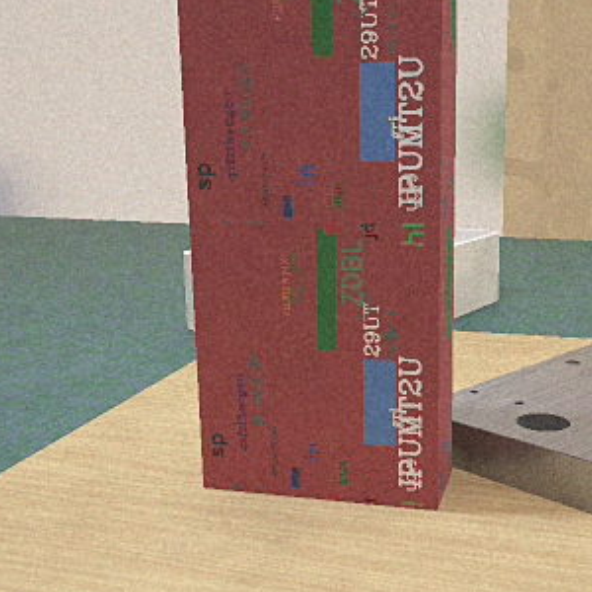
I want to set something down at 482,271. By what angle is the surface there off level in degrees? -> 90
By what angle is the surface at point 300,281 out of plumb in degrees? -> 0
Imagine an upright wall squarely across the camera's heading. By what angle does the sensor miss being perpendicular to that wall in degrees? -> 78
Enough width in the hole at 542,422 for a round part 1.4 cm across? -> yes
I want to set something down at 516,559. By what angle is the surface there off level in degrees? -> 0
